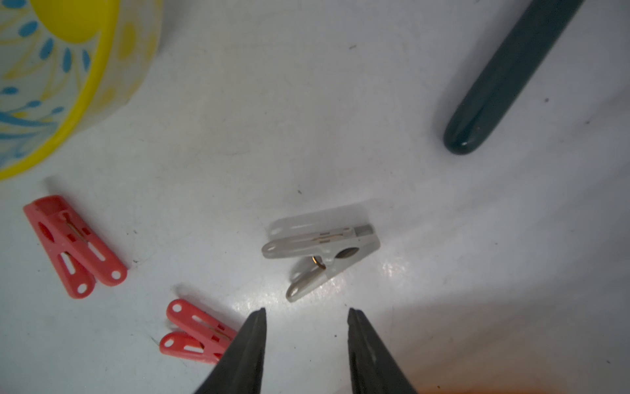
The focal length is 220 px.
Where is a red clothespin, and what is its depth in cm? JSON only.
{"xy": [202, 343], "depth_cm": 13.7}
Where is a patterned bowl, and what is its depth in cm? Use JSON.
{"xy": [77, 48], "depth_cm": 9.4}
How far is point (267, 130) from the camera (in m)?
0.10
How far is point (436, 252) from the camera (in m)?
0.11
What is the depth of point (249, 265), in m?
0.12
